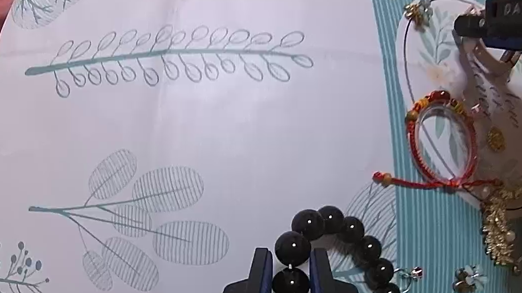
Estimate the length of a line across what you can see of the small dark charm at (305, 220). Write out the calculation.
True size ≈ 1.7 cm
Edges: (295, 214), (323, 232)
Apparent size = √((323 − 295)² + (232 − 214)²) = 33 px
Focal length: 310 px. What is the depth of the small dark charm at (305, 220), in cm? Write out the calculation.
Distance = focal length × true size / apparent size = 310 × 1.7 / 33 = 16.0 cm
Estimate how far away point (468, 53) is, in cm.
21.0
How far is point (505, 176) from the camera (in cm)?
19.9
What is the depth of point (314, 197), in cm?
16.5
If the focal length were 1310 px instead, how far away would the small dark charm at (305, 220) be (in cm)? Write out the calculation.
Distance = focal length × true size / apparent size = 1310 × 1.7 / 33 = 67.5 cm
